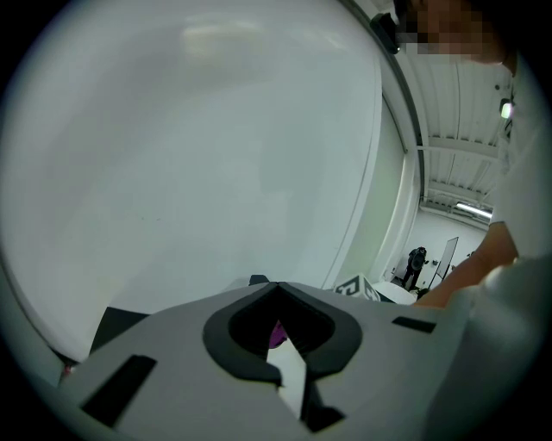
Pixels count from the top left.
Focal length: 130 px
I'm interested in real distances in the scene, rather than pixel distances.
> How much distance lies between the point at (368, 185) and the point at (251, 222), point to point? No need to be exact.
60 centimetres
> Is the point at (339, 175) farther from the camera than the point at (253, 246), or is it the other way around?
the point at (339, 175)
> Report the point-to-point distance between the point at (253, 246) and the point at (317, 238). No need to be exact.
24 centimetres
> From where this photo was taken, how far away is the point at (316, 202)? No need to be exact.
39 centimetres
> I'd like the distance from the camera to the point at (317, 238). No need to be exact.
44 centimetres
